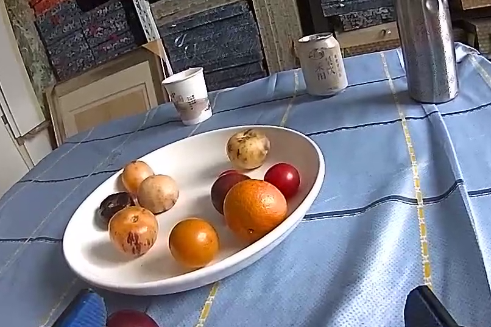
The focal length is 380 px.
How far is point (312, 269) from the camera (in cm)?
26.0
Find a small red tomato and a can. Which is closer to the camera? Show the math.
Small red tomato: at (282, 175), depth ≈ 32.0 cm
Can: at (320, 55), depth ≈ 51.4 cm
Comparison: 32.0 < 51.4
Closer to the camera: small red tomato
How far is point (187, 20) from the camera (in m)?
1.38
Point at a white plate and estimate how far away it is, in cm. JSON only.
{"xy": [194, 162], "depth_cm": 43.9}
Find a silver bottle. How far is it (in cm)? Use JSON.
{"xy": [421, 10], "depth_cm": 38.2}
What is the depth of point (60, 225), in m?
0.44
